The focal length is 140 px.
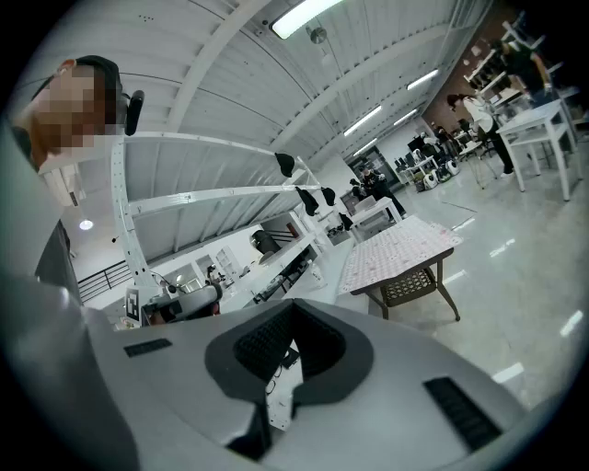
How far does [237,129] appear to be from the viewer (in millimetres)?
1785

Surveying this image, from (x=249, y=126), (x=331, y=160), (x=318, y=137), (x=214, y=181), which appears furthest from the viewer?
(x=331, y=160)

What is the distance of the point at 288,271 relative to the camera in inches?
83.22

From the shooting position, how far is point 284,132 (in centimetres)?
239.4

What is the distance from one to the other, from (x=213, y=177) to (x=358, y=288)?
136.3 centimetres

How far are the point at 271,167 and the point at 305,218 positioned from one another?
0.971m

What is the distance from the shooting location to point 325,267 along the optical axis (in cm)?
140.2

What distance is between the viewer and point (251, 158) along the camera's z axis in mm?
1156

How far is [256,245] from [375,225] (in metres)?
2.161

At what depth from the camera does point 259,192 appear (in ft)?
2.603

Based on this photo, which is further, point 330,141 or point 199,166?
point 330,141

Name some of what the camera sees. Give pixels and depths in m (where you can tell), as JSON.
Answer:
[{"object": "dark legs", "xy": [448, 296]}, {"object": "tablecloth", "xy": [396, 247], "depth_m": 0.786}]

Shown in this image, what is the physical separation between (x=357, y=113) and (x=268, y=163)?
11.845 feet

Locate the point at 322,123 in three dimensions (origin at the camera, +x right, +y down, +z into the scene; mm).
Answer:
(657, -2647, 2822)

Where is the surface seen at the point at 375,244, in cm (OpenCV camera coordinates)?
(66.6, 9.3, 105.3)

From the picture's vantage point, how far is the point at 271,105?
1696mm

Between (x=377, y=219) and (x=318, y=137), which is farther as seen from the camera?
(x=318, y=137)

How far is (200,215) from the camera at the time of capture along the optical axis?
0.677m
